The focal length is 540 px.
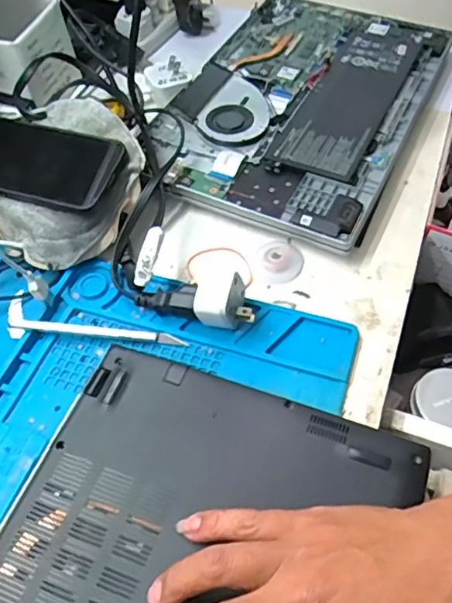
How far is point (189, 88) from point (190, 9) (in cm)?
15.8

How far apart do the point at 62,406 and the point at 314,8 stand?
581 mm

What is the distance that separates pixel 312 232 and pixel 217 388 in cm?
15.9

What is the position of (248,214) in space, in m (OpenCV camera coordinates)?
(0.020, -0.077, 0.476)

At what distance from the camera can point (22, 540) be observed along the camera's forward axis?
33.8cm

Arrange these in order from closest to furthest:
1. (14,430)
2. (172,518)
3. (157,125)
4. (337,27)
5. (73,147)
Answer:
(172,518) → (14,430) → (73,147) → (157,125) → (337,27)

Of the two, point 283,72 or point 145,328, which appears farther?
point 283,72

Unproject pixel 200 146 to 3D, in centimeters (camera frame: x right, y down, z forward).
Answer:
(-2.5, -15.5, 53.9)

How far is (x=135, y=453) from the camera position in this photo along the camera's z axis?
35.9cm

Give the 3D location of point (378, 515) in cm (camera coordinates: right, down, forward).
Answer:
(8.0, 11.1, 28.6)

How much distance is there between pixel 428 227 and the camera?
47.8 cm

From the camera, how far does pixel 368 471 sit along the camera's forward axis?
1.112 ft

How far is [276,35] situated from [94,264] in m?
0.39

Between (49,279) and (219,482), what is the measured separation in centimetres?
23.2

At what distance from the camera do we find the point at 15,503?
352mm

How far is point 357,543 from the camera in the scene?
27.0 centimetres

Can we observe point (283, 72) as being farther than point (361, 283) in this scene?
Yes

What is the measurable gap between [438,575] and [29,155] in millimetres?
438

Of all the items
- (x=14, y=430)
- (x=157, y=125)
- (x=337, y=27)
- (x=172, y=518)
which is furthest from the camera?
(x=337, y=27)

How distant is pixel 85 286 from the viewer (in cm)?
46.5

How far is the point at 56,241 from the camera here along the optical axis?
457mm

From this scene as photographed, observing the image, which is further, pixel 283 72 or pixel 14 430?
pixel 283 72

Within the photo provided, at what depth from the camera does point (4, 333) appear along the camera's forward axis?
1.453 feet
